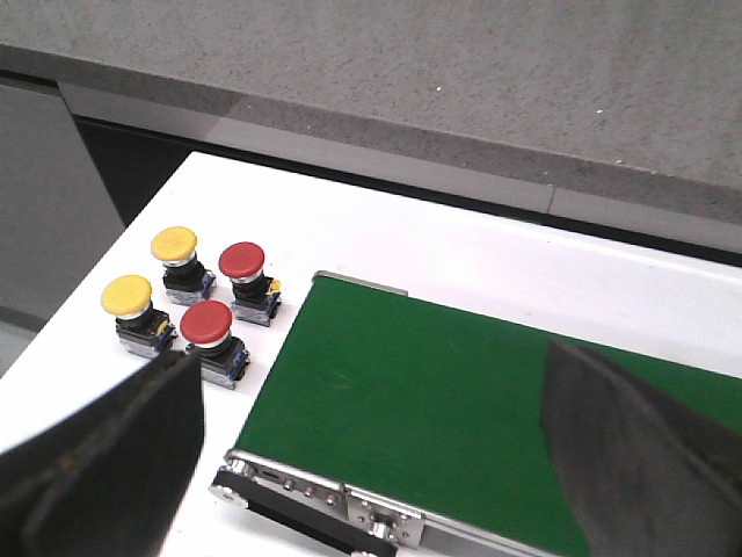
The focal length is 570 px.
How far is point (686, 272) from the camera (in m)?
0.55
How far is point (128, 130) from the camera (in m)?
0.71
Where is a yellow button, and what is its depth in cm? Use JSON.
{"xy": [128, 295], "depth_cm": 44.3}
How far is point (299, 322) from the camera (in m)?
0.43
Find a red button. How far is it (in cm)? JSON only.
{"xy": [206, 319], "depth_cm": 42.8}
